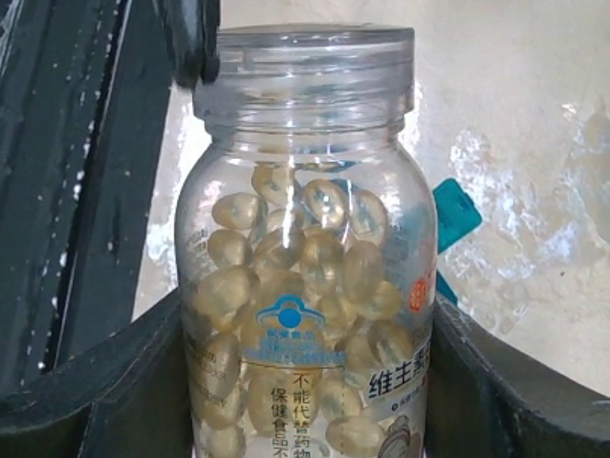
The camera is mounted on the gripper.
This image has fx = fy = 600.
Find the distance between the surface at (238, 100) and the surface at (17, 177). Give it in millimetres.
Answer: 292 mm.
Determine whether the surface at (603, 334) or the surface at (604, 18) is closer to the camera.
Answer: The surface at (603, 334).
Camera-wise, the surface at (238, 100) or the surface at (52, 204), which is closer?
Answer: The surface at (238, 100).
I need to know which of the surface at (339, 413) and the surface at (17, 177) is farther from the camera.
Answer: The surface at (17, 177).
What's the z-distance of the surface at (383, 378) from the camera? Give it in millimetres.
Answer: 105 mm.
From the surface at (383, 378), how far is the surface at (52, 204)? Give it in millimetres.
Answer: 284 mm.
